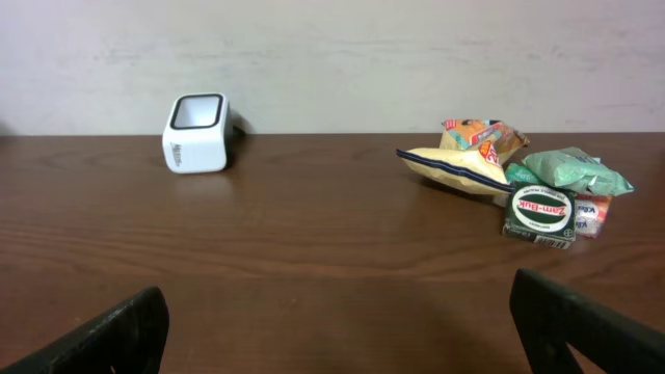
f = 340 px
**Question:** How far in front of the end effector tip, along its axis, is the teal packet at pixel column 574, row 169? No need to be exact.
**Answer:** Roughly 9 inches

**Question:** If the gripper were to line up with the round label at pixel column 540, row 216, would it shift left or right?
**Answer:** Right

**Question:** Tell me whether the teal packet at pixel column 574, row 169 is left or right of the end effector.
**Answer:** Right

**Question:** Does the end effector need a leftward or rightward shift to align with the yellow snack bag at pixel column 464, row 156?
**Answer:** Right

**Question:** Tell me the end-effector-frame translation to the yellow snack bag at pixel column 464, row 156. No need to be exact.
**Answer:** 6 inches right / 2 inches down / 11 inches forward

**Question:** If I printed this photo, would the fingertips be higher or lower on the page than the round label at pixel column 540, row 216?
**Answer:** Lower

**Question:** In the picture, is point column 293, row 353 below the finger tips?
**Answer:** Yes

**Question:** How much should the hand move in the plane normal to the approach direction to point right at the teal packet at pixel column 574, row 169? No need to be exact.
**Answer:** 10 inches right / 2 inches down

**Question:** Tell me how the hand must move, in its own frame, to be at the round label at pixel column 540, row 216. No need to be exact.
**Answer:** 8 inches right / 4 inches down / 9 inches forward

